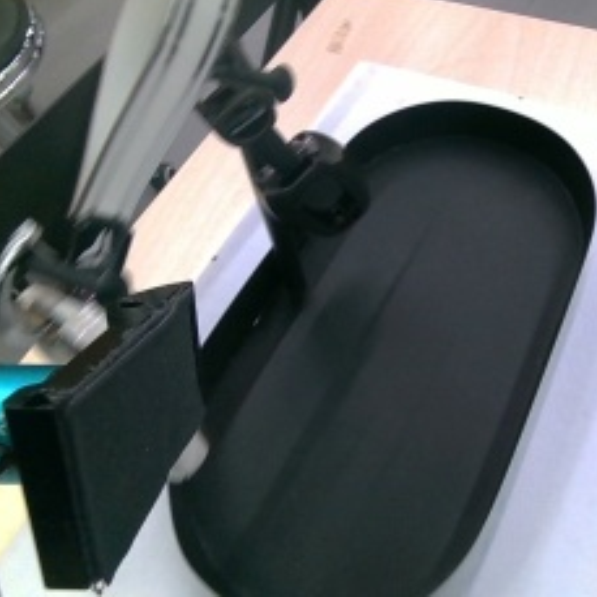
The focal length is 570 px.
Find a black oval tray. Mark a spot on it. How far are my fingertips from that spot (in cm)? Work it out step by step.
Where the fingertips would meet: pixel (426, 321), depth ≈ 11.4 cm
Black oval tray: pixel (371, 389), depth ≈ 29.1 cm
Ahead = object depth - fingertip depth = 29.1 - 11.4 = 17.7 cm
Right of the fingertips ≈ -1.3 cm
Down from the fingertips ≈ 4.7 cm
Straight-line distance = √(ahead² + right² + down²) = √(17.7² + (-1.3)² + 4.7²) = 18.4 cm
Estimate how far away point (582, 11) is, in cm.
144.3
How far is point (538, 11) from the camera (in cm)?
145.7
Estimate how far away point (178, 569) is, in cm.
25.5
